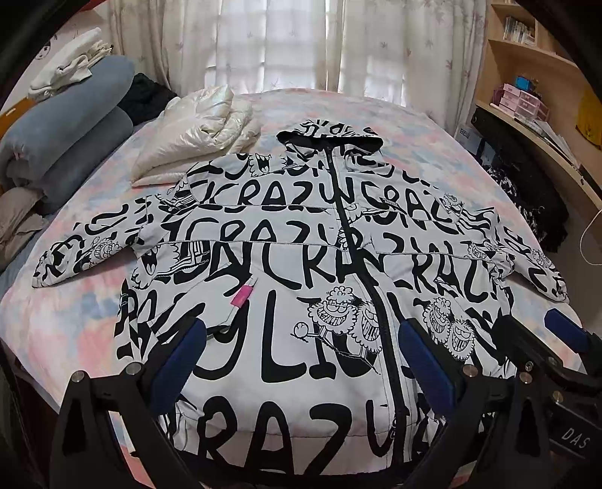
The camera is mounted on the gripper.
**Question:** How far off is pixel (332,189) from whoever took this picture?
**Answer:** 46.8 cm.

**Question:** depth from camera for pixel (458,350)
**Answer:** 23.2 cm.

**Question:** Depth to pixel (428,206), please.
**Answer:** 45.1 cm.

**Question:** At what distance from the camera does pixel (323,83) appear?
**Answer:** 112.1 cm.

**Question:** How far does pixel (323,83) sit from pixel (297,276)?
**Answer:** 135.3 cm.

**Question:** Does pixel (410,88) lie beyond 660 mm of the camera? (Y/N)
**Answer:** Y.

